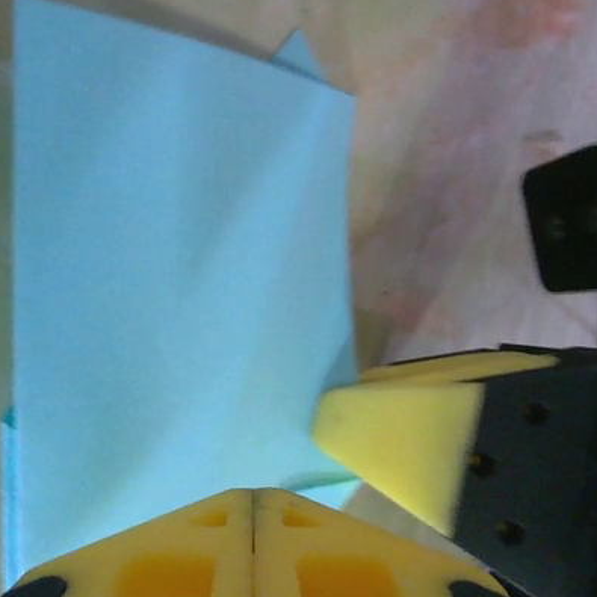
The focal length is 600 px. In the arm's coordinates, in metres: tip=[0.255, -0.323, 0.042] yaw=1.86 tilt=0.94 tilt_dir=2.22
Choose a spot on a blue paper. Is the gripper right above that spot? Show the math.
Blue paper: at (182, 310)
Where the gripper would land: (140, 432)
Offset right in the picture ≈ 0.011 m
Offset up in the picture ≈ 0.022 m
Picture right, in the arm's axes = (cos(yaw), sin(yaw)) = (cos(1.86), sin(1.86)) = (-0.285, 0.958)
Picture up, in the arm's axes = (-sin(yaw), cos(yaw)) = (-0.958, -0.285)
Move = offset right * picture right + offset up * picture up = 0.011 * (-0.285, 0.958) + 0.022 * (-0.958, -0.285) = (-0.024, 0.004) m
Target = tip + move = (0.255, -0.323) + (-0.024, 0.004) = (0.231, -0.319) m
Distance to move = sqrt((-0.024)^2 + 0.004^2) = 0.024 m
Lined up (within 0.02 m)? 0.024 >= 0.02, so no
